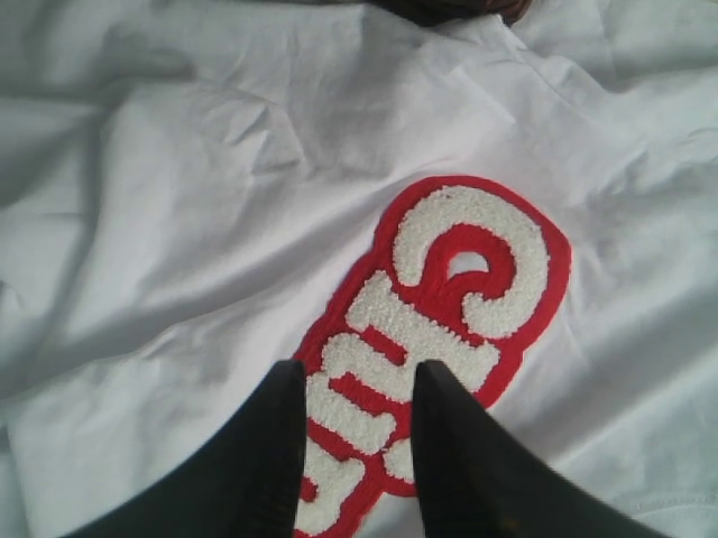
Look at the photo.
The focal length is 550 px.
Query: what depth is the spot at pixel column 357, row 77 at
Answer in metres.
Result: 0.279 metres
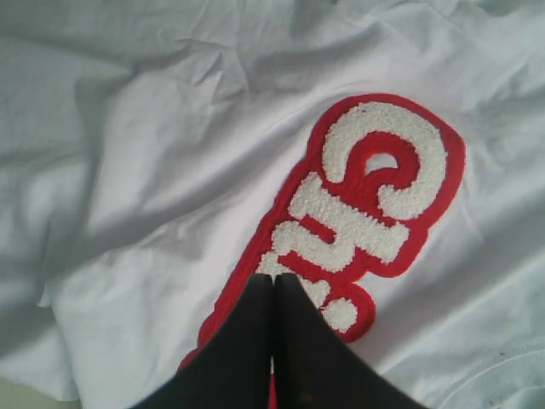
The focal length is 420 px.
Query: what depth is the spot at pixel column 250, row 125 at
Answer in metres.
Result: 0.253 metres
